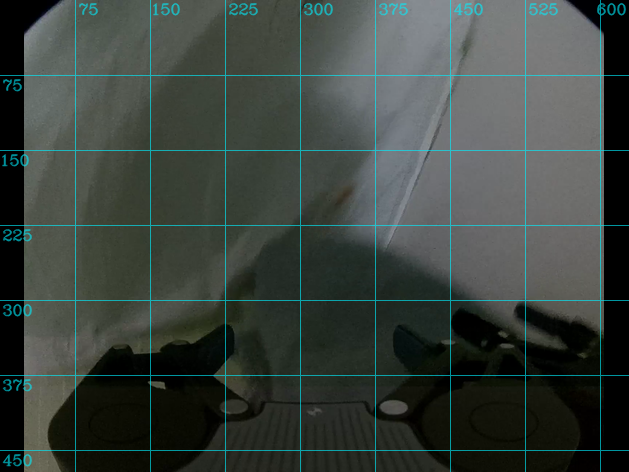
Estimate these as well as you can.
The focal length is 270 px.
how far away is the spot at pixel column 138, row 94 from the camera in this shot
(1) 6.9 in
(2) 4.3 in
1
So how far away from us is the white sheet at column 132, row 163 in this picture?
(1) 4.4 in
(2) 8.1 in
2
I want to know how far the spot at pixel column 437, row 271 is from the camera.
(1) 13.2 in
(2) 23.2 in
1
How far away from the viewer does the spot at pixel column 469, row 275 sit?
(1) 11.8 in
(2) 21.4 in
1
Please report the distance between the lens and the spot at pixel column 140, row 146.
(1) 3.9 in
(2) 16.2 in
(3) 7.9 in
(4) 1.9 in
3
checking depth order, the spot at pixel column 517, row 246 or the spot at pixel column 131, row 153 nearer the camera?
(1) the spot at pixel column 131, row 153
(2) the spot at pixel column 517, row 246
1
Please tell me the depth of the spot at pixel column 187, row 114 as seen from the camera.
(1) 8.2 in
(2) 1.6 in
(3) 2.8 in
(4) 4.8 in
1
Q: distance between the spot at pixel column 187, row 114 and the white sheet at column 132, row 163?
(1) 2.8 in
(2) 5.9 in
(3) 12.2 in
1
